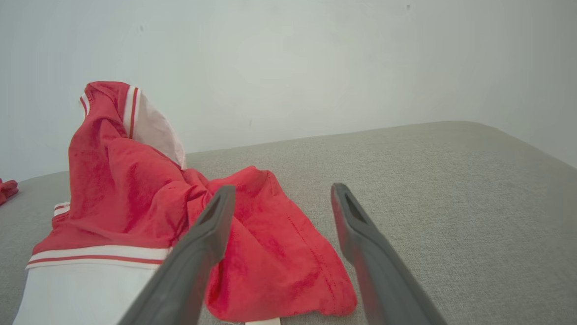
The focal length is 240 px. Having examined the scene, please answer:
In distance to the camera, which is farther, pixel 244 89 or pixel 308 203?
pixel 244 89

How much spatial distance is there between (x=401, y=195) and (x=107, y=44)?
710mm

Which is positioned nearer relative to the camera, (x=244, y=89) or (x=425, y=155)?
(x=425, y=155)

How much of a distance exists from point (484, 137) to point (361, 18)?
0.351 metres

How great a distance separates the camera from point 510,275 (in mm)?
168

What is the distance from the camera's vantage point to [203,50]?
1.907 feet

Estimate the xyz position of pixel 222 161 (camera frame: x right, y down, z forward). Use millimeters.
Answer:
(-113, -1, 418)

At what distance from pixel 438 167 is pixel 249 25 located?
1.594 ft

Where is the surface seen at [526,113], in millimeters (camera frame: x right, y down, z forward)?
(610, -126, 592)

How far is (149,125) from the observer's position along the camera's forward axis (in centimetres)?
33.5

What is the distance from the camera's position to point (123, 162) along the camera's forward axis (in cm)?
27.1

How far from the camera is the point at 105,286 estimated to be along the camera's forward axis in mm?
206

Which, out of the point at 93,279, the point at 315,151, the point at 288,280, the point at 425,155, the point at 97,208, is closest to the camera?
the point at 288,280

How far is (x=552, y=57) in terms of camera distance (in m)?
0.537

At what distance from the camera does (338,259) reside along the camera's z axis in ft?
0.608

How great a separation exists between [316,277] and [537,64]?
0.747m

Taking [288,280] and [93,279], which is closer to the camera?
[288,280]

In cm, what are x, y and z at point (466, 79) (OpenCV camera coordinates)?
(42.7, -20.0, 57.5)

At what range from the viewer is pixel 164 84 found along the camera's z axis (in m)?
0.616

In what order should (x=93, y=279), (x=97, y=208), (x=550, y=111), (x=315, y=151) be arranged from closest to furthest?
(x=93, y=279)
(x=97, y=208)
(x=315, y=151)
(x=550, y=111)

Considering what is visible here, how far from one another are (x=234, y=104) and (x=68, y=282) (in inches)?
19.48

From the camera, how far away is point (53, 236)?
26.6 centimetres

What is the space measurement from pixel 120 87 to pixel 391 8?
0.539 metres
